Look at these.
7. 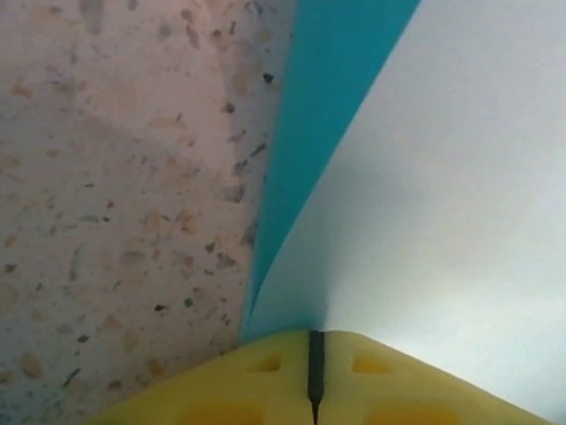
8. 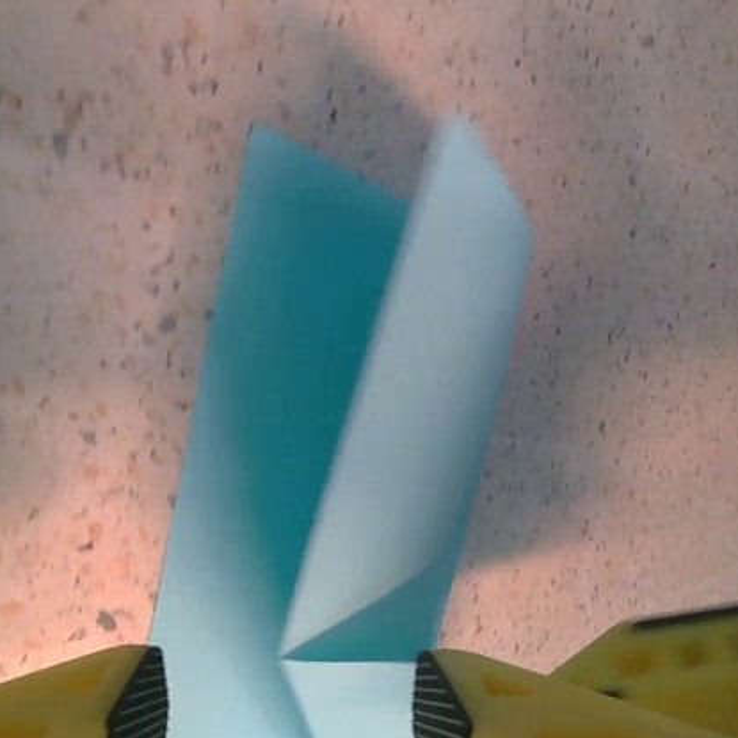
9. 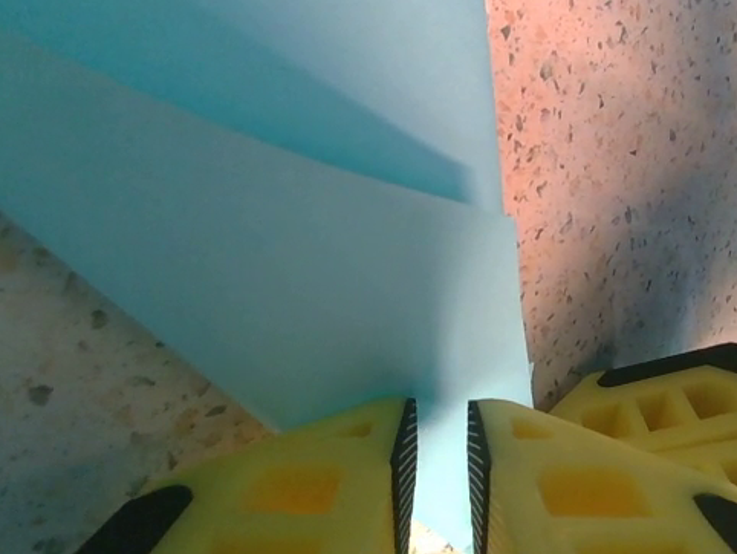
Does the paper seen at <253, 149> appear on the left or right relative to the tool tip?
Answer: To grasp the paper seen at <253, 149>, the jaws have to slide left.
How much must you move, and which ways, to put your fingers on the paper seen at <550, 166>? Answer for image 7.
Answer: Relative to the jaws and in their own frame, the paper seen at <550, 166> is 1.6 inches to the right, 0.7 inches up and 1.1 inches forward.
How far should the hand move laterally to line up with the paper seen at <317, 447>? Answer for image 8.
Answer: The off-center distance of the paper seen at <317, 447> from the gripper centerline is 0.2 inches to the right.
